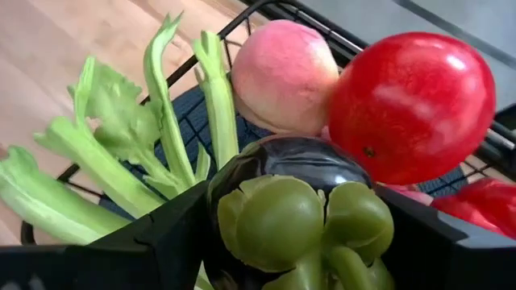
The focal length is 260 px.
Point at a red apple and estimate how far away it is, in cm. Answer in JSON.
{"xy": [413, 97], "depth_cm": 11.8}
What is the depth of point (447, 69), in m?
0.117
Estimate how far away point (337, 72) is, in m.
0.155
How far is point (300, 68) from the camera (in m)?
0.147
